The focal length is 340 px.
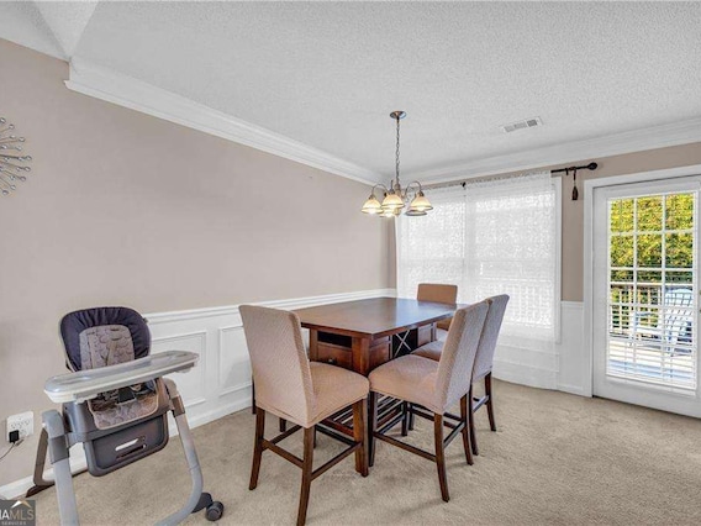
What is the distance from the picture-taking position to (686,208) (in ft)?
9.37

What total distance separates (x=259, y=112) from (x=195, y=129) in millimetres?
497

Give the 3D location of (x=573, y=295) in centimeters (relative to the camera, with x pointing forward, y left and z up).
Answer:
(332, -218, -32)

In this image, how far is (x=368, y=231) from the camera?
441cm

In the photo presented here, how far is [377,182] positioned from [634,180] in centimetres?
266

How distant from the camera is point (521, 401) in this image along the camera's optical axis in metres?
3.10

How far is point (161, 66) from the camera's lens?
206cm

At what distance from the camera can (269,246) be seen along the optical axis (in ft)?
10.3

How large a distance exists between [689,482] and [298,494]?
2249 millimetres

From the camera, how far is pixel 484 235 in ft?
12.5

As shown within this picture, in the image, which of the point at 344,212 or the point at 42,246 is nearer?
the point at 42,246

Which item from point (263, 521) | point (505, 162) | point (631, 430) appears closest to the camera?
point (263, 521)

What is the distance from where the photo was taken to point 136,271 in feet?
7.46

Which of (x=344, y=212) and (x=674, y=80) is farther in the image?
(x=344, y=212)

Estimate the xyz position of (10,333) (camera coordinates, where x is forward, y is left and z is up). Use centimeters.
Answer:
(180, 178, -37)

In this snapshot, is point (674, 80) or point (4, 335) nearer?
point (4, 335)

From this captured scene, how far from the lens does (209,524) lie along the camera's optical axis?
1651 mm

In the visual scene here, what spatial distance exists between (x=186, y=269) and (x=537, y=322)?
10.9 ft

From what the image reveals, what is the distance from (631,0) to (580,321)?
2662 millimetres

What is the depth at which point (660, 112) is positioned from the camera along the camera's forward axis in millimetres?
2608

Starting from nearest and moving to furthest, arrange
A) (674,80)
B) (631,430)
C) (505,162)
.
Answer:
(674,80) → (631,430) → (505,162)

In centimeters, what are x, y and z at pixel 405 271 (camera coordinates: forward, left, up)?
(447, -72, -11)

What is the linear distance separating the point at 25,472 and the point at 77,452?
9.2 inches
